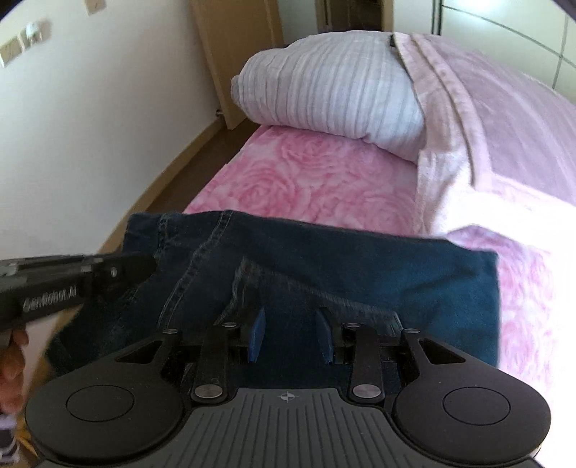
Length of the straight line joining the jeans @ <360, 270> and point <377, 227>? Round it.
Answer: Approximately 22 centimeters.
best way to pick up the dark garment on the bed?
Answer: Pinch a folded edge and lift slowly.
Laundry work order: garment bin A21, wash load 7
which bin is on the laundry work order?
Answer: Bin A21
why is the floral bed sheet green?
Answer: It isn't green, the floral sheet is pink.
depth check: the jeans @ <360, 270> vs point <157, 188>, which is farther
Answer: Point <157, 188>.
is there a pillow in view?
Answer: Yes, there's a pillow near the top of the photo.
